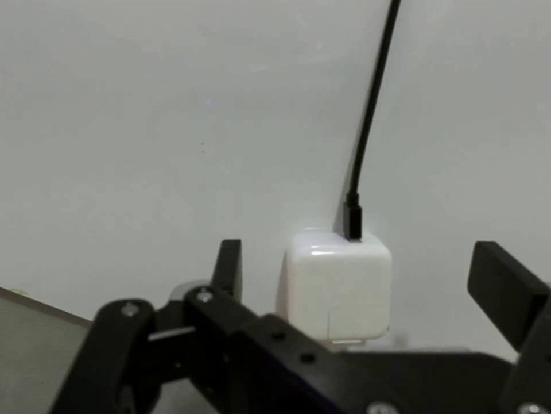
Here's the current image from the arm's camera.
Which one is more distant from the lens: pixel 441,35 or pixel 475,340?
Pixel 475,340.
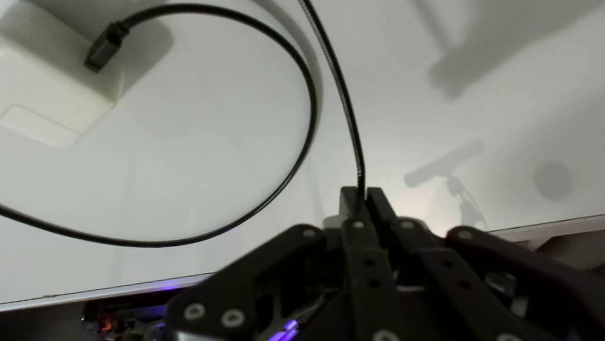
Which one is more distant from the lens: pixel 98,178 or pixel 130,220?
Pixel 130,220.
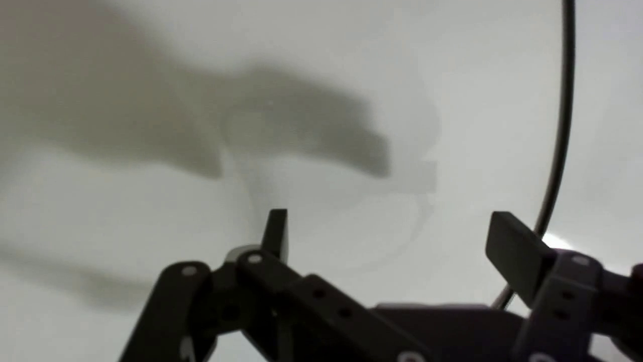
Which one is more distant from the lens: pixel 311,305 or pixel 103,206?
Pixel 103,206.
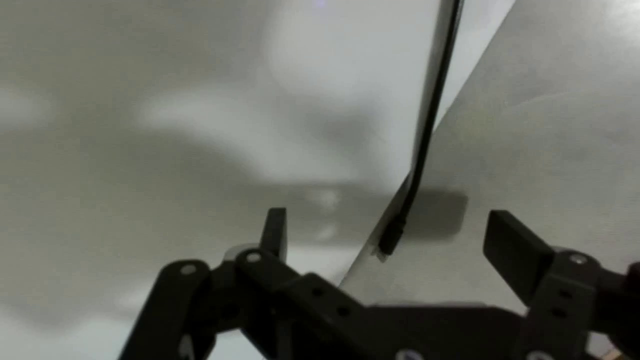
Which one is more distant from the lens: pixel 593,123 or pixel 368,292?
Pixel 368,292.
